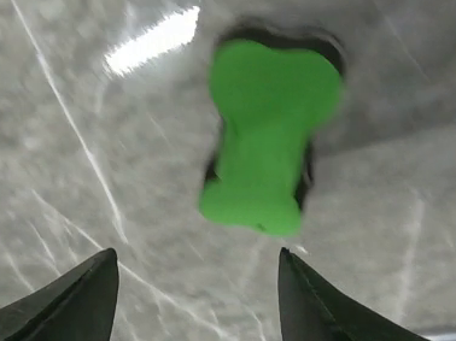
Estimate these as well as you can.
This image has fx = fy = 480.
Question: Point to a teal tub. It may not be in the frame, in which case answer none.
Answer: none

